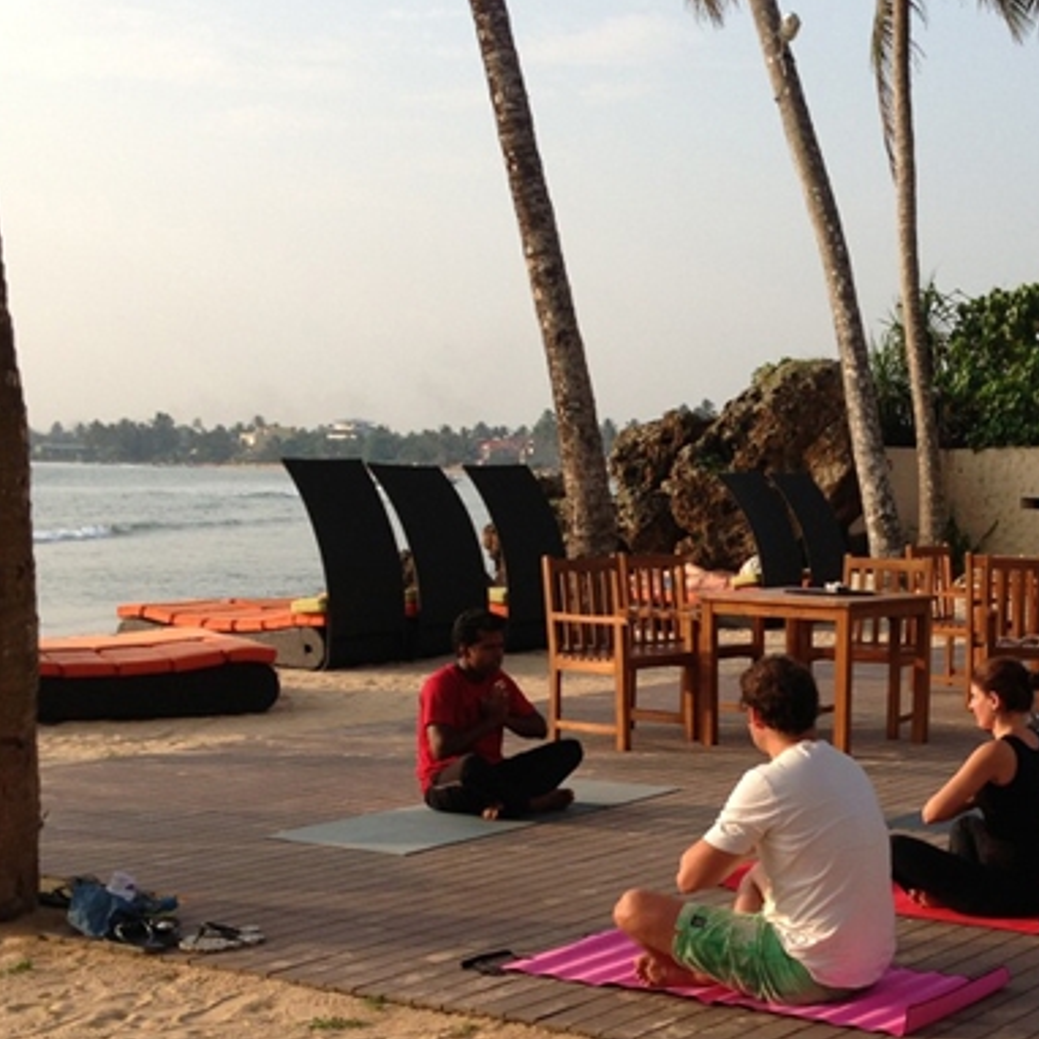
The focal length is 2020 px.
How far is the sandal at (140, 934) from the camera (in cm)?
623.0
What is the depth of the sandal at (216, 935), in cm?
622.7
